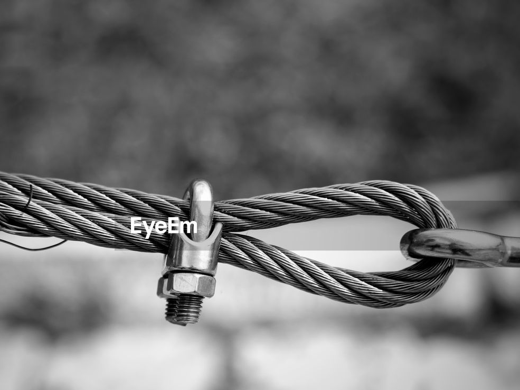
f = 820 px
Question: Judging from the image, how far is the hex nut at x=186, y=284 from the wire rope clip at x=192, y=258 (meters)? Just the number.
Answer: 0.005

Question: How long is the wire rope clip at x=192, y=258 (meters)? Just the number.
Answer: 0.026

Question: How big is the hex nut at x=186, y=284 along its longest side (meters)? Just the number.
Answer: 0.010

